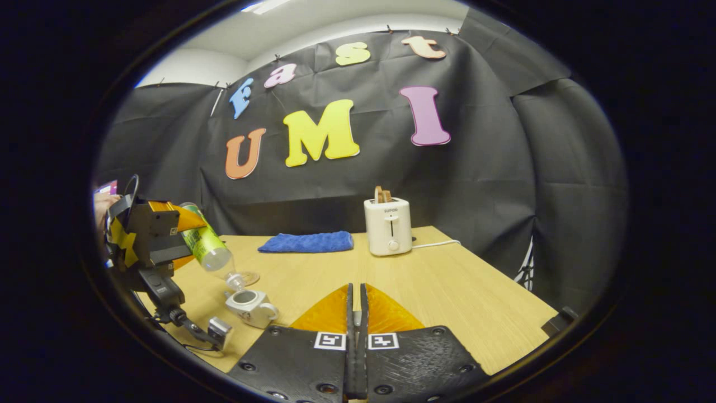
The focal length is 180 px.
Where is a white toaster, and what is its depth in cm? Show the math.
Position in the image: (386, 214)
Endpoints: (366, 228), (411, 224)
Apparent size = √((411 - 366)² + (228 - 224)²) = 45 px
Actual size ≈ 12.5 cm
Distance = focal length · actual size / apparent size = 180 · 12.5 / 45 = 50.0 cm
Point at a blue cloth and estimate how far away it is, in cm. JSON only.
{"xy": [329, 241], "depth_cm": 62.2}
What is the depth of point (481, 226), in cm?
59.6
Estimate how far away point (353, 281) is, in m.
0.363
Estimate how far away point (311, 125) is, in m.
0.720
